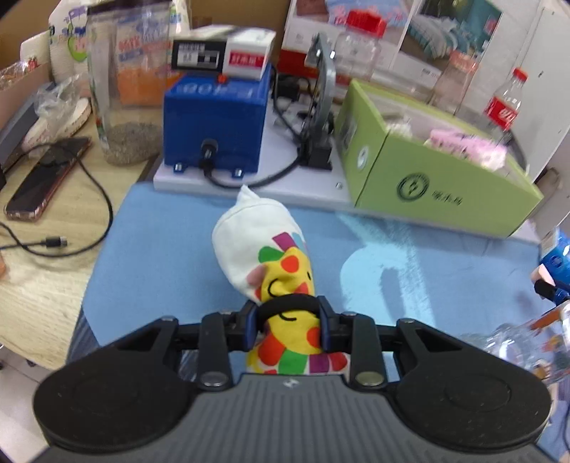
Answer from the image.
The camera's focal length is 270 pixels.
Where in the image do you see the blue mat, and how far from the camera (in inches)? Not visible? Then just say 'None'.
(160,232), 8 in
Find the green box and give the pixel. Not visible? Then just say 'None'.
(445,178)
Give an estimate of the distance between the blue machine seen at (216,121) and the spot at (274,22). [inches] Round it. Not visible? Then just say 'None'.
Around 11 in.
